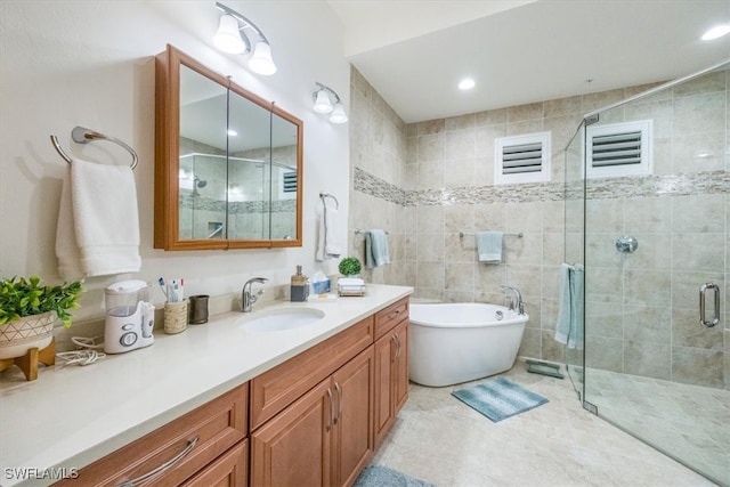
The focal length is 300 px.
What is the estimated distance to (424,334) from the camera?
2412 mm

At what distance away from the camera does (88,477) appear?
1.59 ft

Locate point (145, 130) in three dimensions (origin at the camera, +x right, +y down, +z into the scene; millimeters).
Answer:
(-783, -403, 1062)

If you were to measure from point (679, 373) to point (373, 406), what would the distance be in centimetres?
257

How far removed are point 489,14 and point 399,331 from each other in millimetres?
2039

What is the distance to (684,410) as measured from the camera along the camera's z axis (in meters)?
2.02

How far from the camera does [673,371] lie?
92.7 inches

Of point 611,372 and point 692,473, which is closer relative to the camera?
point 692,473

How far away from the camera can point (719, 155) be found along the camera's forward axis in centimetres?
212

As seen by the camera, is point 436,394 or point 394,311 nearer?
point 394,311

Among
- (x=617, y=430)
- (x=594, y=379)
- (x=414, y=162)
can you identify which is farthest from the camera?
(x=414, y=162)

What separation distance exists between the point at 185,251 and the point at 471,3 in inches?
86.1

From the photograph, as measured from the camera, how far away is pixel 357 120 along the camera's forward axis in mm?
2473

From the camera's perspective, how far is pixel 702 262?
2184 mm

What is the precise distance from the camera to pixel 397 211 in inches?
129

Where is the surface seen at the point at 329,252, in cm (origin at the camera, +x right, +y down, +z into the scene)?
(-24, 6, 198)

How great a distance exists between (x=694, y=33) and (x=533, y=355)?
8.98 ft

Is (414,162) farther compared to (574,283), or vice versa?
(414,162)

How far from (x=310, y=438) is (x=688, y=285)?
292 centimetres

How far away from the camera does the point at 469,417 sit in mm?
2037

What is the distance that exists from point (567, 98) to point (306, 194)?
2.75 m

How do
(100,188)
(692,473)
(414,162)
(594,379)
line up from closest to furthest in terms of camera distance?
(100,188) → (692,473) → (594,379) → (414,162)

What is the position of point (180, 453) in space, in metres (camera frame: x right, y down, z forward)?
(-0.39, 0.44, 0.63)
